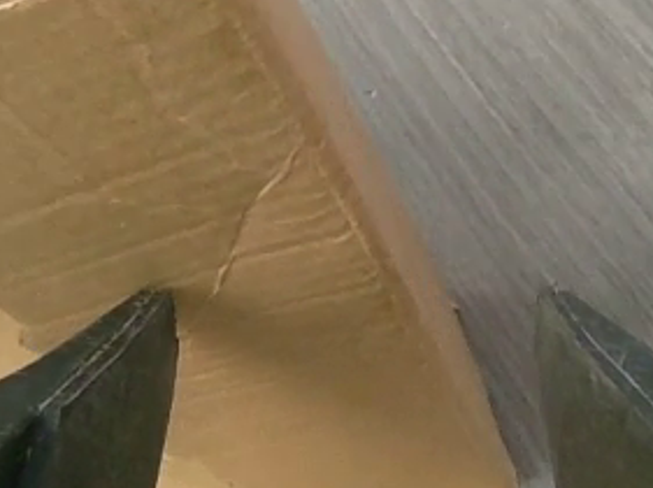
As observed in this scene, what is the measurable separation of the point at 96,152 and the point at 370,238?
44 mm

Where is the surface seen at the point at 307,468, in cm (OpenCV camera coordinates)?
(-0.4, 5.1, 21.2)

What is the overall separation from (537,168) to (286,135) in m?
0.161

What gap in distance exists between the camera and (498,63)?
28.6cm

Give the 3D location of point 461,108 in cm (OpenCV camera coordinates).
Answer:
(4.3, -4.3, 28.7)

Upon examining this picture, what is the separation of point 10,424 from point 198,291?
59 millimetres

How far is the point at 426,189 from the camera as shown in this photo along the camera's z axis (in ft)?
0.932

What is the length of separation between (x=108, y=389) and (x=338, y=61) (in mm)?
221

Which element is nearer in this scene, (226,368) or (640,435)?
(640,435)

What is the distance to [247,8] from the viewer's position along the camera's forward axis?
0.350 feet

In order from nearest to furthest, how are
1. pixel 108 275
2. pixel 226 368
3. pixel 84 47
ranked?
pixel 84 47
pixel 108 275
pixel 226 368

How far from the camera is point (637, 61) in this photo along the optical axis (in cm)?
26.2

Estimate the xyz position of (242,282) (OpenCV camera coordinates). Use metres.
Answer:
(-0.013, 0.006, 0.148)

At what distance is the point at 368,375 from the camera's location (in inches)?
6.90

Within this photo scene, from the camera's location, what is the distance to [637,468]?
3.73 inches

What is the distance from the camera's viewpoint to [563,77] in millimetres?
273

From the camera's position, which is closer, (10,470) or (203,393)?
(10,470)

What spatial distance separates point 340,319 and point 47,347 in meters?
0.051

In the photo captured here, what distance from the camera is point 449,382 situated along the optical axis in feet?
0.601

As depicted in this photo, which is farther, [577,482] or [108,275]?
[108,275]

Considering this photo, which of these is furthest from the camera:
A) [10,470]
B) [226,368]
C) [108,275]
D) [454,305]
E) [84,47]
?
[454,305]

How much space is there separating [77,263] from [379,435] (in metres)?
0.084

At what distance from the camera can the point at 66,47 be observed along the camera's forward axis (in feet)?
0.355
